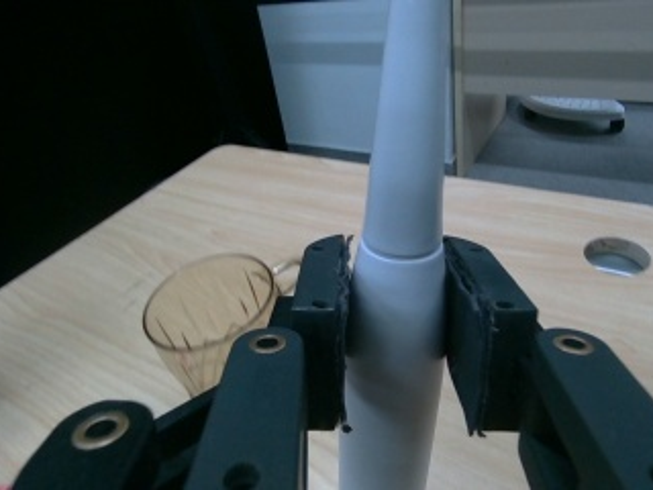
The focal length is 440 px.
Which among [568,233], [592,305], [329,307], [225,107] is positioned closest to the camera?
[329,307]

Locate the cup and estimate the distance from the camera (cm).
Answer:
[211, 315], 29.6 cm

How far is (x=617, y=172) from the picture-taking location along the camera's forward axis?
4.366 ft

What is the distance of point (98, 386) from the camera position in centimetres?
35.4

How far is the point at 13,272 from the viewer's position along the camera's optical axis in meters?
1.257

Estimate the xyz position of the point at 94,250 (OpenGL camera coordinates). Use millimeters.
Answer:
(-259, -6, -513)

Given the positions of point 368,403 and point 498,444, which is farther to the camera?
point 498,444

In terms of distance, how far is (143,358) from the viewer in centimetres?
36.8

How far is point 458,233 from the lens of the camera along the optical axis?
416 mm

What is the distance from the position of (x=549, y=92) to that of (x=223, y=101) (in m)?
1.005

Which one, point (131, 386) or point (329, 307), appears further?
point (131, 386)

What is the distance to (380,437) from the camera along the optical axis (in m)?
0.101

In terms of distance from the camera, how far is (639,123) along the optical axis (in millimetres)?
1538

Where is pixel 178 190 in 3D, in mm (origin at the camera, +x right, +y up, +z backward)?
(-191, 70, -589)

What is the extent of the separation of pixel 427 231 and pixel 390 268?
0.010 meters

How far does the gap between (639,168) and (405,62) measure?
1600 millimetres

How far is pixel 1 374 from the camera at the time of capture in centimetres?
38.5
